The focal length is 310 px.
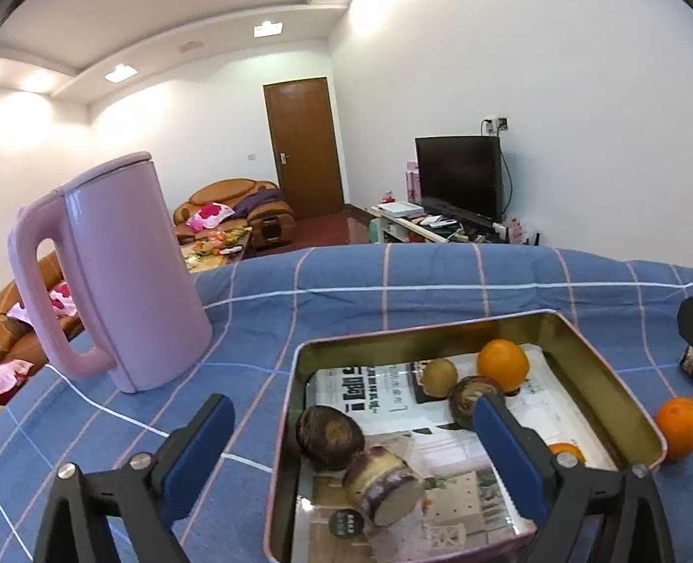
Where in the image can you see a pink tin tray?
(609, 394)

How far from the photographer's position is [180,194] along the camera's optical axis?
352.8 centimetres

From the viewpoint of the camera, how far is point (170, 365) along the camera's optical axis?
0.823 feet

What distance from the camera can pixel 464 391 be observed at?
0.171 meters

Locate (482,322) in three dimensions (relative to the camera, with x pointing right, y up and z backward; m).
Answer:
(0.097, -0.027, -0.199)

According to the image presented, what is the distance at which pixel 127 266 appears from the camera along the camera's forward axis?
212 mm

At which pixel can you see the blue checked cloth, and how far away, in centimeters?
(411,281), 27.0 centimeters

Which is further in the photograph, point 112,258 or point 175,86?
point 175,86

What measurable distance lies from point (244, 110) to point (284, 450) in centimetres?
432.8

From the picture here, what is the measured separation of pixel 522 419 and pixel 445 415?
55 mm

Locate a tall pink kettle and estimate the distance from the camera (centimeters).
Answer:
(114, 281), 20.5 centimeters

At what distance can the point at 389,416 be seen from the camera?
0.614ft

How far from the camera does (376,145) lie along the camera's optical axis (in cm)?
291.3

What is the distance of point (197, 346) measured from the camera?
28.1 centimetres

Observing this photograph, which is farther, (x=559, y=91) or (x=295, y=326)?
(x=559, y=91)

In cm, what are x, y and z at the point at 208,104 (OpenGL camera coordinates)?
(-183.9, 242.8, -326.5)

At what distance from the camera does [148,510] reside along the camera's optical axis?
4.1 cm

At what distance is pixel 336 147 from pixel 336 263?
418.5 centimetres

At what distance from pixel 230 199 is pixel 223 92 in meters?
1.613

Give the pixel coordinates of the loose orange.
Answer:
(680, 426)
